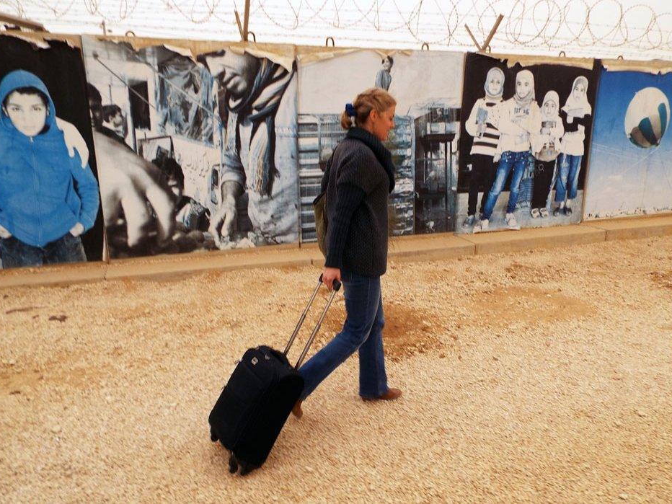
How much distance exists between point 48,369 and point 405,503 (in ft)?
8.99

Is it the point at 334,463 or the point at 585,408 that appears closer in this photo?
the point at 334,463

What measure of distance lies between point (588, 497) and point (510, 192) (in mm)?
5533

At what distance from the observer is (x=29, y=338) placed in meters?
4.08

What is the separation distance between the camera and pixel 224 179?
5.93 meters

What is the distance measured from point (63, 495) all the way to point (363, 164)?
216 centimetres

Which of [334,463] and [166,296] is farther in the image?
[166,296]

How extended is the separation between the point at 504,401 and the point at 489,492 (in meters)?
0.89

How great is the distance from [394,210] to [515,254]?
179 centimetres

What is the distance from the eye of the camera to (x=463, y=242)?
6736mm

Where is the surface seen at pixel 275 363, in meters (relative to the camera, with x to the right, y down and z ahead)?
(-0.30, 0.56, 2.47)

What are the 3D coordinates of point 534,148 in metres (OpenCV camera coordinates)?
(2.93, -1.52, 7.29)

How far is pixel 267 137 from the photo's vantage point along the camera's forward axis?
596cm

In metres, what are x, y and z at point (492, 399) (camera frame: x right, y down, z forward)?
(1.01, 0.96, 3.19)

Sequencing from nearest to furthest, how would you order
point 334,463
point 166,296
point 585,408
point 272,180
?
point 334,463 < point 585,408 < point 166,296 < point 272,180

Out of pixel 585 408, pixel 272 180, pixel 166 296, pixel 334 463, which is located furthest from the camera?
pixel 272 180

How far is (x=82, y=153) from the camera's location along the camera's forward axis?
5.39 metres

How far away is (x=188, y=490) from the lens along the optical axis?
237 cm

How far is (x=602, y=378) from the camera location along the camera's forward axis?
136 inches

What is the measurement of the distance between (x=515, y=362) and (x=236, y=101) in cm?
417

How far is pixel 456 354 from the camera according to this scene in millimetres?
3843

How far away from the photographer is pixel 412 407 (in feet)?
10.2

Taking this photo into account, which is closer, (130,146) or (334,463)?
(334,463)
